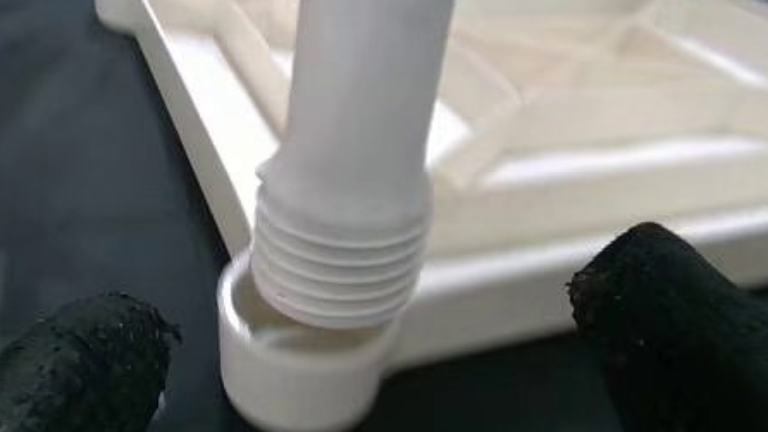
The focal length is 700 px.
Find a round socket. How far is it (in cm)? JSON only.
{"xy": [290, 367], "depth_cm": 18.9}
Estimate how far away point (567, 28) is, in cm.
47.8
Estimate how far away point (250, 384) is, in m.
0.199
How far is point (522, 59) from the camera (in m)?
0.407
